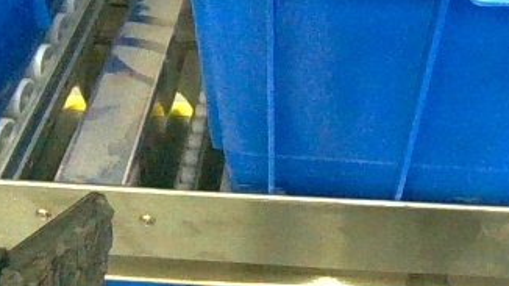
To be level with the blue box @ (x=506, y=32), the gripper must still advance 14.1 cm.
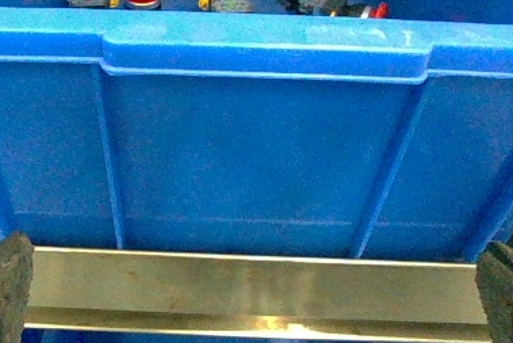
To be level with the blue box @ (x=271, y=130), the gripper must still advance 12.4 cm.
